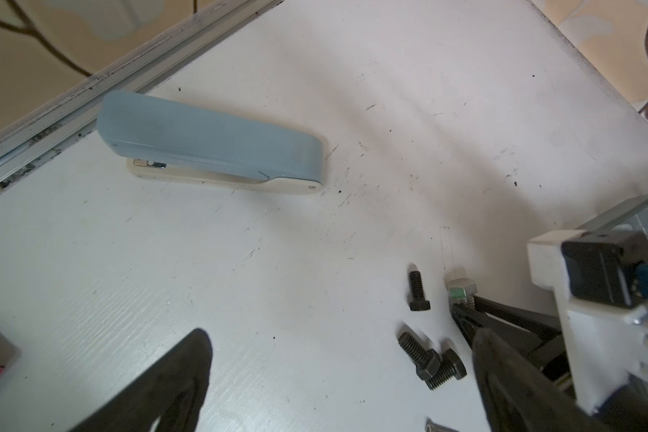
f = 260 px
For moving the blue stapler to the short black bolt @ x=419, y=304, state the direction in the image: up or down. down
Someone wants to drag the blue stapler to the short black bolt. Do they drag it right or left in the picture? right
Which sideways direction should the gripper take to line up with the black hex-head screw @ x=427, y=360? right
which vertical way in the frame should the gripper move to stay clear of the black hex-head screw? up
